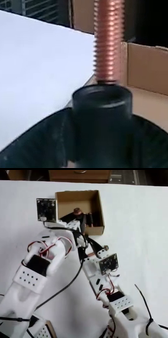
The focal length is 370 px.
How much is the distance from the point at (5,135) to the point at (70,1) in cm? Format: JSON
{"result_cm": 87.2}
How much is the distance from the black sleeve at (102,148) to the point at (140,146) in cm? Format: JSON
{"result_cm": 1.5}
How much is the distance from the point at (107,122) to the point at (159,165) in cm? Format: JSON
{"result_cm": 2.7}
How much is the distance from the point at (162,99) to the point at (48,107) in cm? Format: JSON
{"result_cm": 11.5}
